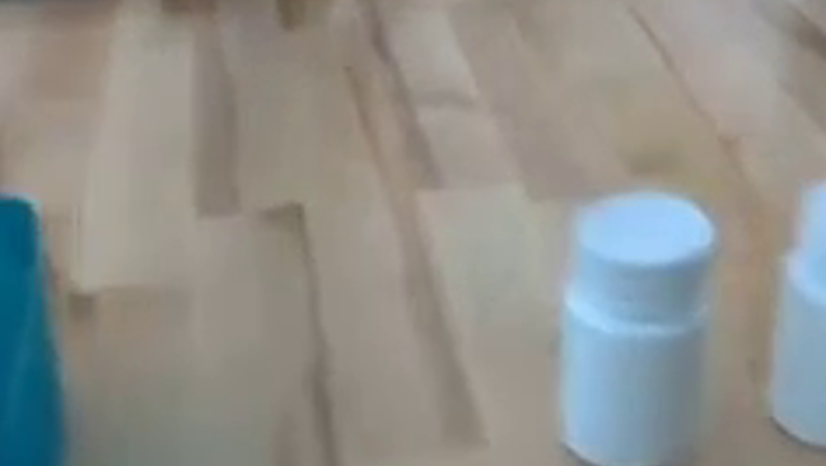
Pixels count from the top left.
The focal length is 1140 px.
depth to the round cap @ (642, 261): 30.2 centimeters.
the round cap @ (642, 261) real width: 3.7 centimeters.
